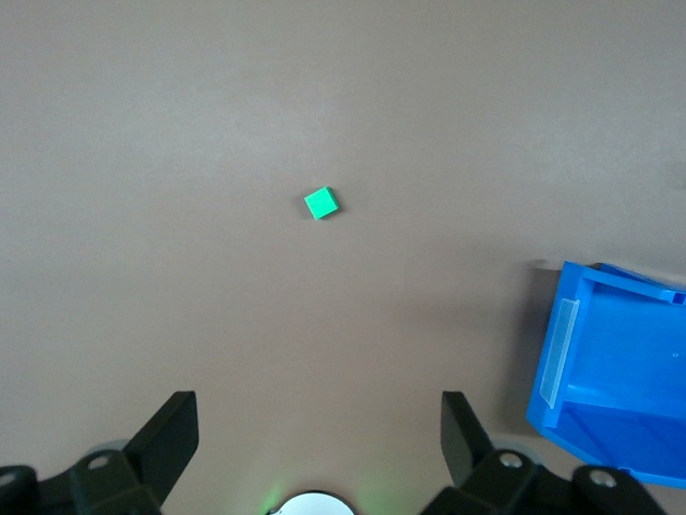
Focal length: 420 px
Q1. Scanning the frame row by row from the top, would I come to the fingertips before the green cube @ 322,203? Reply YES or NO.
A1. NO

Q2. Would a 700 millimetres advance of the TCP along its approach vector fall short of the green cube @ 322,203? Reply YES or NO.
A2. NO

